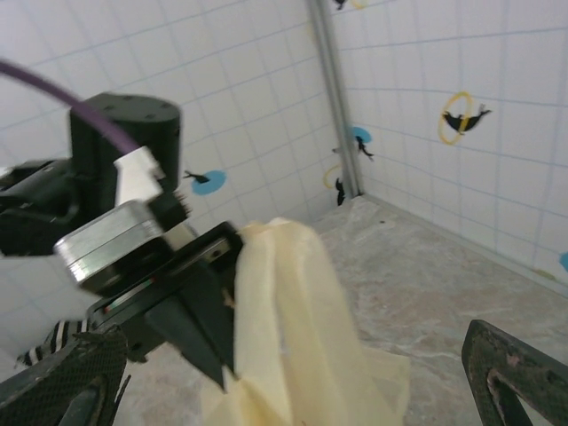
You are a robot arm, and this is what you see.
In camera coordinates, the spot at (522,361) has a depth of 0.070 meters.
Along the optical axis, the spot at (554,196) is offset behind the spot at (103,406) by 0.432 meters.
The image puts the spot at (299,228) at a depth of 0.152 meters.
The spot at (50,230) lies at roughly 0.249 meters from the camera.
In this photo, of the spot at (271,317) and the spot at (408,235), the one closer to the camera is the spot at (271,317).
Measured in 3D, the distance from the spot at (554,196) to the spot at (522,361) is 0.571 meters.
